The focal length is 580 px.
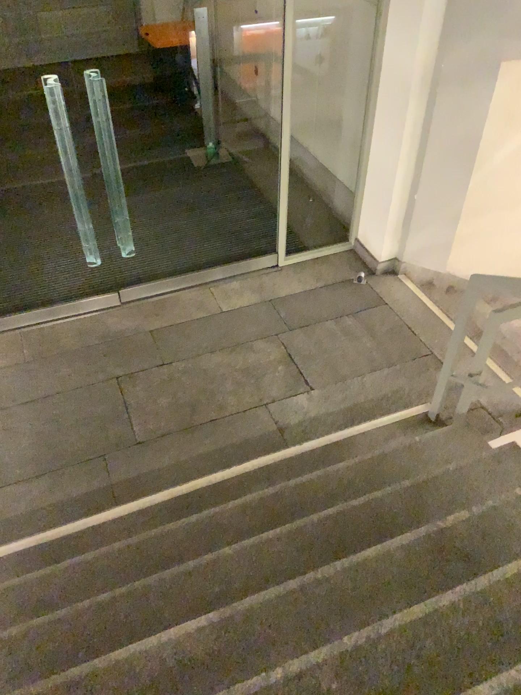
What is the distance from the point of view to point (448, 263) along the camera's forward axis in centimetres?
467

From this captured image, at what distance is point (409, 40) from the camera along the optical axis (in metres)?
3.39

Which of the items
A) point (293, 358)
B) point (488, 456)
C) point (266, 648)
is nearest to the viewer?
point (266, 648)

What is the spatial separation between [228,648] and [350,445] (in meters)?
1.40

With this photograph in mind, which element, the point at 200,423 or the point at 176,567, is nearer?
the point at 176,567

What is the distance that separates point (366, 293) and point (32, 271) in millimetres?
2547

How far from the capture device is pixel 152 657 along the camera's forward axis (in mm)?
1820

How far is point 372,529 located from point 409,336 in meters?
1.88

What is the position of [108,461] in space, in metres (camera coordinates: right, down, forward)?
(-0.82, 0.66, 3.13)

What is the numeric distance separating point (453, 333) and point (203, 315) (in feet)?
6.06

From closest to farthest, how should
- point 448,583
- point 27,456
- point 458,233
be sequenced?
point 448,583, point 27,456, point 458,233

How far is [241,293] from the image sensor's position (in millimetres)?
4254

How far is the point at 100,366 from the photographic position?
12.1ft

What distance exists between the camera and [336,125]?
4750 mm

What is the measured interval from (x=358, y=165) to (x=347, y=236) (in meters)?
0.61

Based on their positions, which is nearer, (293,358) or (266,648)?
(266,648)

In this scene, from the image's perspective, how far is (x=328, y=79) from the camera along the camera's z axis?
472 cm

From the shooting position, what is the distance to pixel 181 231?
4922mm

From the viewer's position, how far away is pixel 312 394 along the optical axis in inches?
138

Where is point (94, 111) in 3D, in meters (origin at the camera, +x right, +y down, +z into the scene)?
(-0.95, -1.32, 3.31)

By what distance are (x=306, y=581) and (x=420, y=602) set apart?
0.39 meters

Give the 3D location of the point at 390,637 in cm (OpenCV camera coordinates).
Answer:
(39, 88, 171)

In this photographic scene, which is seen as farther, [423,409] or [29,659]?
[423,409]
